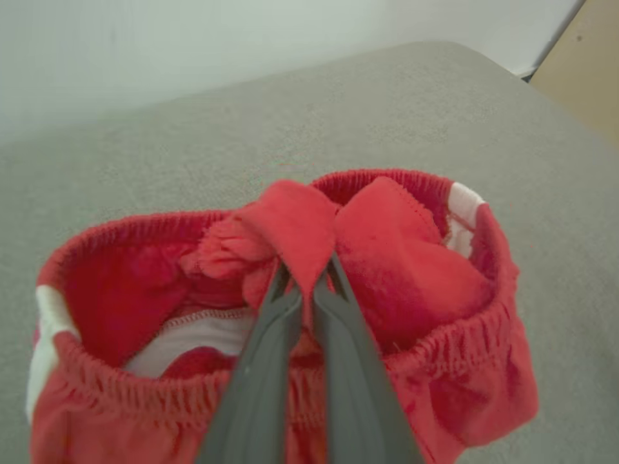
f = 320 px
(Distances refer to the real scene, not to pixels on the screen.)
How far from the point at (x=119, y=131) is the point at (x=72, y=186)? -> 0.061 m.
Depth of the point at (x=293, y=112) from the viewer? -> 0.275 m.
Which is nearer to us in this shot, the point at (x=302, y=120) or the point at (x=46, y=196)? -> The point at (x=46, y=196).
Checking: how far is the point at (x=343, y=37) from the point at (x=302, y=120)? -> 0.423 m.
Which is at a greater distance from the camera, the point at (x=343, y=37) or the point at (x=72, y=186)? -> The point at (x=343, y=37).
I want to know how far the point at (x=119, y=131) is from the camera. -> 0.233 m.
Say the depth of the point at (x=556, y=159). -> 0.318 m.
